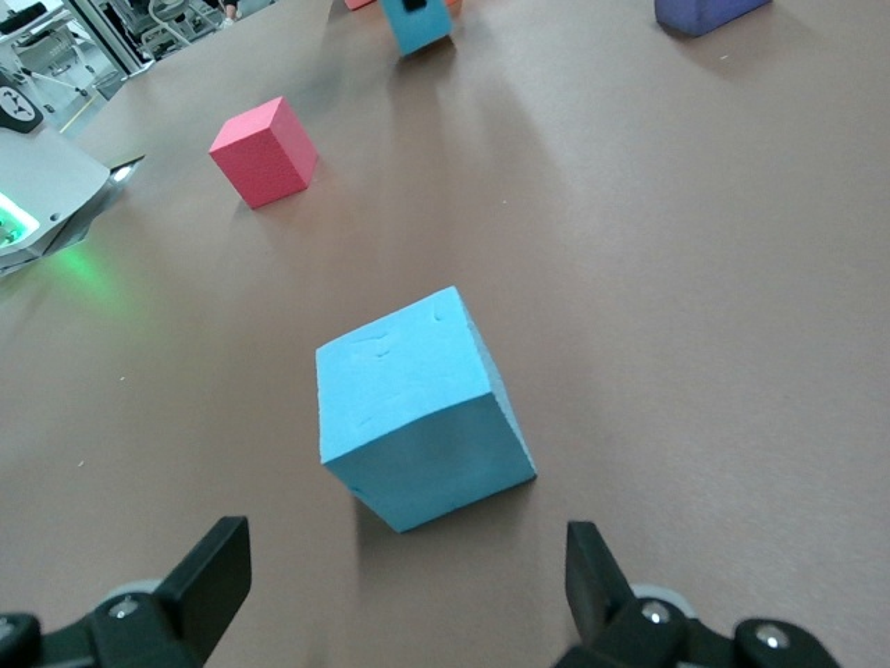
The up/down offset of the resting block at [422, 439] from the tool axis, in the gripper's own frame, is 0.023 m up.
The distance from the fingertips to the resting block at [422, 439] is 0.031 m.
